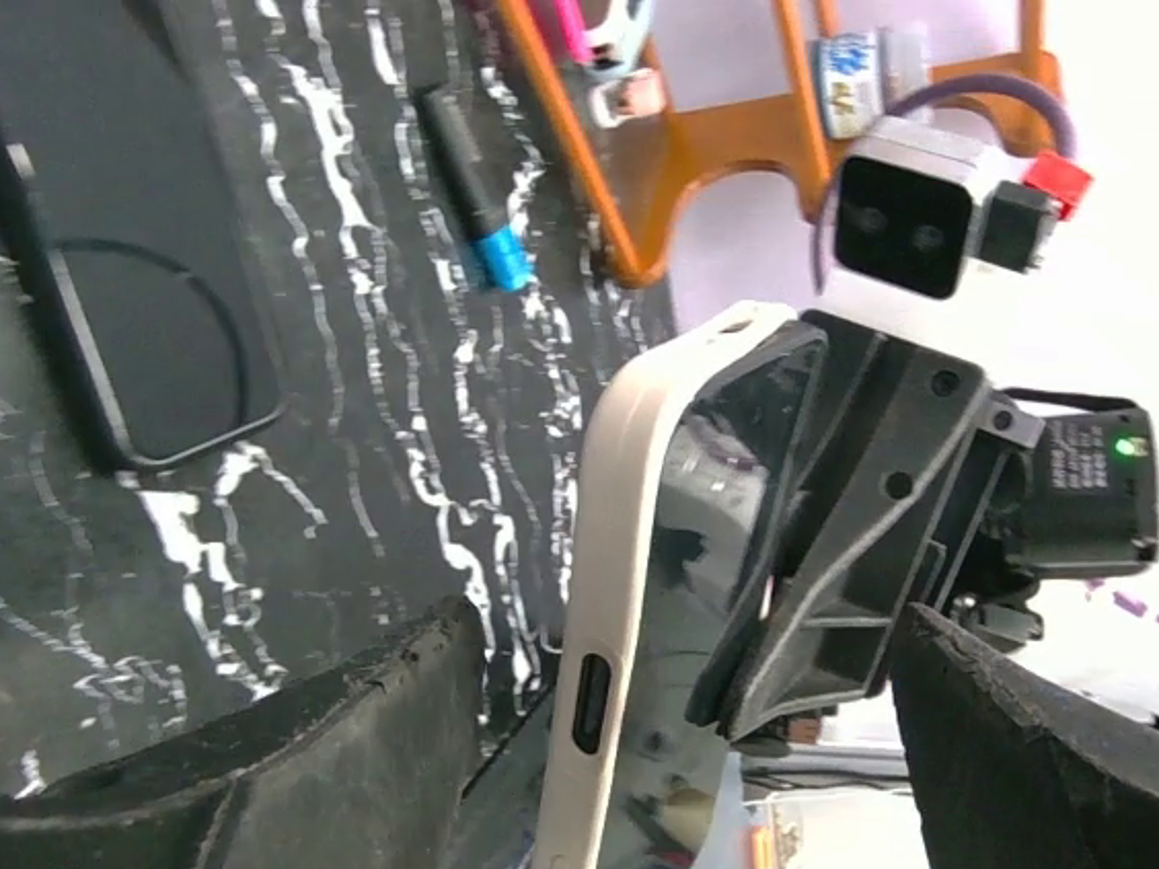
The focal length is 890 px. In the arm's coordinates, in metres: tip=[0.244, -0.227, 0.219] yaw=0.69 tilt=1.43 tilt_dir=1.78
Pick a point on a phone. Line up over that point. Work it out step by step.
Phone: pixel (81, 124)
Spot straight below the gripper: (650, 608)
Gap right in the image ≈ 0.019 m, after correcting for the viewing angle (in raw pixels, the point is left of the landing spot)
Gap up in the image ≈ 0.142 m
Image right, in the arm's axes = (cos(yaw), sin(yaw)) = (cos(0.69), sin(0.69)) = (0.771, 0.637)
Image up, in the arm's axes = (-sin(yaw), cos(yaw)) = (-0.637, 0.771)
Move = gap right × image right + gap up × image up = 0.019 × (0.771, 0.637) + 0.142 × (-0.637, 0.771) = (-0.076, 0.122) m
New position = tip + move = (0.244, -0.227) + (-0.076, 0.122) = (0.168, -0.105) m
Length of the move = √((-0.076)² + 0.122²) = 0.144 m
Lined up before moving (within 0.02 m)? 0.144 ≥ 0.02, so no
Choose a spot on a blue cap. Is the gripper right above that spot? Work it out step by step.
Blue cap: pixel (504, 257)
Spot straight below the gripper: (650, 608)
Gap right in the image ≈ 0.244 m, after correcting for the viewing angle (in raw pixels, the point is left of the landing spot)
Gap up in the image ≈ 0.207 m
Image right, in the arm's axes = (cos(yaw), sin(yaw)) = (cos(0.69), sin(0.69)) = (0.771, 0.637)
Image up, in the arm's axes = (-sin(yaw), cos(yaw)) = (-0.637, 0.771)
Move = gap right × image right + gap up × image up = 0.244 × (0.771, 0.637) + 0.207 × (-0.637, 0.771) = (0.056, 0.315) m
New position = tip + move = (0.244, -0.227) + (0.056, 0.315) = (0.300, 0.088) m
Length of the move = √(0.056² + 0.315²) = 0.320 m
Lined up (within 0.02 m)? 0.320 ≥ 0.02, so no
